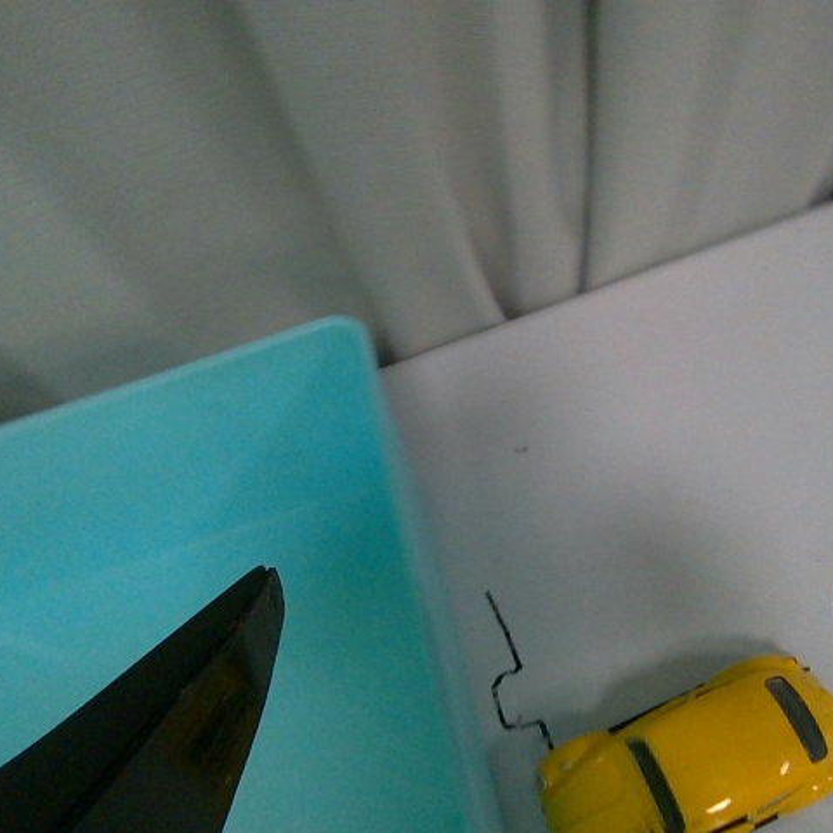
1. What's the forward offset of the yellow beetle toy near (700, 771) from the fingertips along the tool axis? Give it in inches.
1.9 inches.
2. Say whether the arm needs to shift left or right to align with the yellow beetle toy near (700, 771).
Right.
